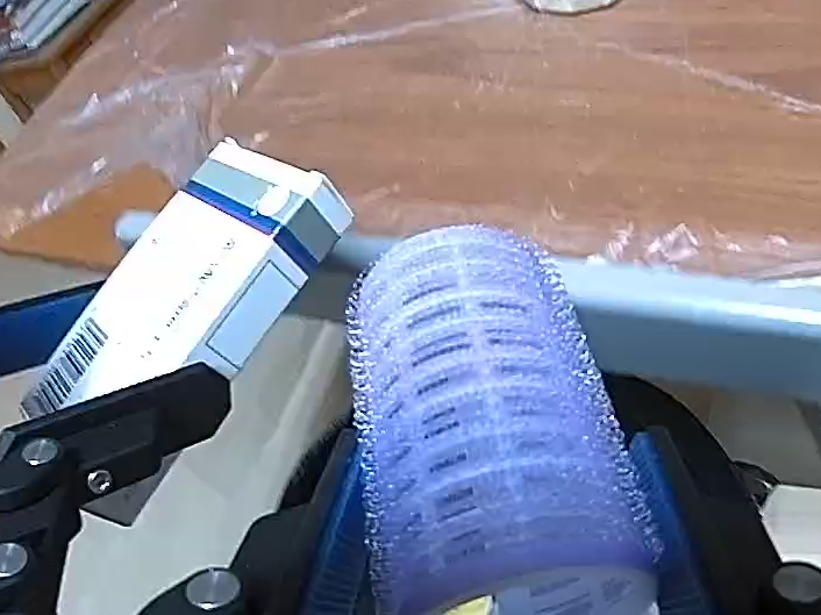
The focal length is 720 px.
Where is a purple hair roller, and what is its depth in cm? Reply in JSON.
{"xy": [499, 429], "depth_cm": 9.9}
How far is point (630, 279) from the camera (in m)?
0.177
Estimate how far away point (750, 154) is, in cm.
22.0
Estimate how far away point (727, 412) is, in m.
0.970
